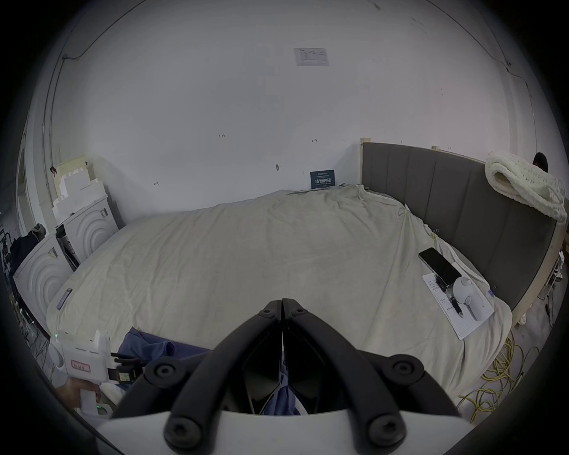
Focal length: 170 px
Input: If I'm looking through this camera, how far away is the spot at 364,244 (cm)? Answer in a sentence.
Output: From the lens, the spot at 364,244 is about 49.7 cm away.
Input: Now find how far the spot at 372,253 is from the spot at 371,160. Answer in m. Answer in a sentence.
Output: The real-world distance between the spot at 371,160 and the spot at 372,253 is approximately 0.689 m.
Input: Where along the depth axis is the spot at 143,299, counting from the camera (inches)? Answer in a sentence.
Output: From the lens, the spot at 143,299 is about 14.9 in away.
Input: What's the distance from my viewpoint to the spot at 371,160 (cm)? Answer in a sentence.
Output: The camera is separated from the spot at 371,160 by 87.8 cm.
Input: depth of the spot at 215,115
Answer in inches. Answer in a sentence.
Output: The spot at 215,115 sits 35.5 in from the camera.
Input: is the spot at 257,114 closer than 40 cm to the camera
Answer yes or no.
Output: No.
